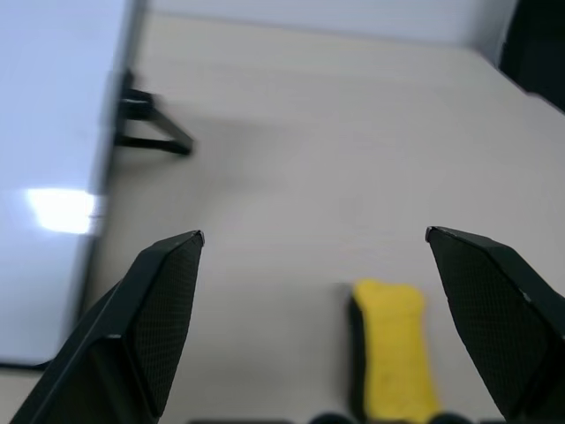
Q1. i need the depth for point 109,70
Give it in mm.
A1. 176 millimetres

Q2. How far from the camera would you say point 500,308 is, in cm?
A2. 7.1 centimetres

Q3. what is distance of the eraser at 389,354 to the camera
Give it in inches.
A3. 7.1 inches

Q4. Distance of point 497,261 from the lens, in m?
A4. 0.074 metres

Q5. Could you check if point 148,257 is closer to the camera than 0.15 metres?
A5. yes

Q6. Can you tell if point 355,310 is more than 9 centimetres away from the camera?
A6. yes

